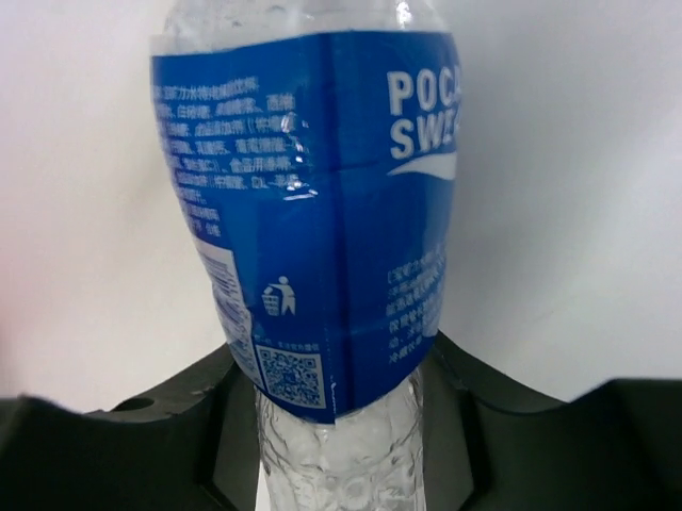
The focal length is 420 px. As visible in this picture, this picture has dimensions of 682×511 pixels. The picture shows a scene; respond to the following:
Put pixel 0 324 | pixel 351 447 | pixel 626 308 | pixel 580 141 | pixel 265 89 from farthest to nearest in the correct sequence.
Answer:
pixel 0 324 → pixel 626 308 → pixel 580 141 → pixel 351 447 → pixel 265 89

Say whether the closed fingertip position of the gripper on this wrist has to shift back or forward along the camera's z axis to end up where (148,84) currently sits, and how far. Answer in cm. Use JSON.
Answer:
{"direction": "forward", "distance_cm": 2.0}

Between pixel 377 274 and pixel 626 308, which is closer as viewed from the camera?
pixel 377 274

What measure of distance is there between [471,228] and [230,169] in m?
0.106

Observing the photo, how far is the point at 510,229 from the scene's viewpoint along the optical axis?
0.147m

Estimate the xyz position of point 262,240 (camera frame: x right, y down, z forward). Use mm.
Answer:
(-14, -3, 71)

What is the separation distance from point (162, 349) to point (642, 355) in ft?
0.826

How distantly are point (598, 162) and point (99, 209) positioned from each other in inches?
8.85

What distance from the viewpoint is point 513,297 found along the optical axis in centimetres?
16.0

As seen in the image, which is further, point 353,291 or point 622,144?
point 622,144

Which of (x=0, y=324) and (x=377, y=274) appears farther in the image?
(x=0, y=324)

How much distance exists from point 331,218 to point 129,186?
17.0 centimetres

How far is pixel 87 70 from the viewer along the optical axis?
0.575ft

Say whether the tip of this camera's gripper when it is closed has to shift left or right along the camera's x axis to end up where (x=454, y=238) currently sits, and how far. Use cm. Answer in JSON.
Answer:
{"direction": "right", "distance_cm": 4.2}

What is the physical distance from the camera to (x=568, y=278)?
0.489 ft

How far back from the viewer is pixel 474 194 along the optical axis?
14.5cm

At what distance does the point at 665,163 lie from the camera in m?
0.121

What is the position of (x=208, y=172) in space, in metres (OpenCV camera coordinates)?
(-0.023, -0.014, 0.070)

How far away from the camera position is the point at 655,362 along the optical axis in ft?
0.504

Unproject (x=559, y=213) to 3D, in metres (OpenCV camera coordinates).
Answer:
(0.071, -0.015, 0.139)

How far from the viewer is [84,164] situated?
20.4 centimetres

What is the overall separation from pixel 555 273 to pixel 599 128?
0.051 metres

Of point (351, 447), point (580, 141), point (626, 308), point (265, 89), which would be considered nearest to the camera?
point (265, 89)

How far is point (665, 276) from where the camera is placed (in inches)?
5.40

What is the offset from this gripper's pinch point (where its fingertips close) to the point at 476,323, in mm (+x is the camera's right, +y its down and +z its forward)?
(56, 3, 23)

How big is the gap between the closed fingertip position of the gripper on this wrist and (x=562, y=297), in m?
0.082

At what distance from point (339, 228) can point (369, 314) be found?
1.8 cm
